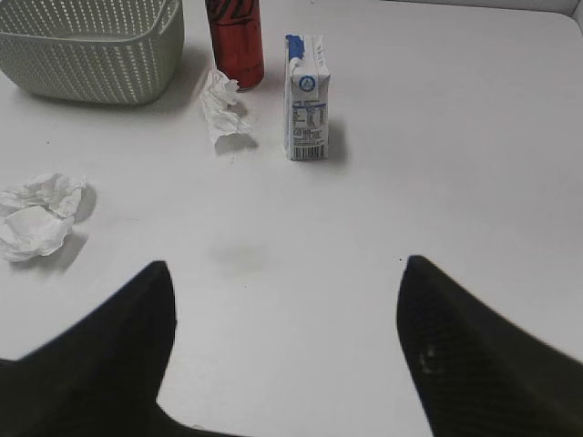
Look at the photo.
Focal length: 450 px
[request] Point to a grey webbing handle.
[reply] I can't spot any grey webbing handle.
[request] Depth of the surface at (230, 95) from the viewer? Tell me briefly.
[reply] Somewhere near 48.1 centimeters.
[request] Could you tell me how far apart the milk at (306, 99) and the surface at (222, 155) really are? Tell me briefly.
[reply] Close to 11.8 centimeters.
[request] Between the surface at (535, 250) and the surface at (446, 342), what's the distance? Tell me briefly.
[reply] It's about 34.9 centimeters.
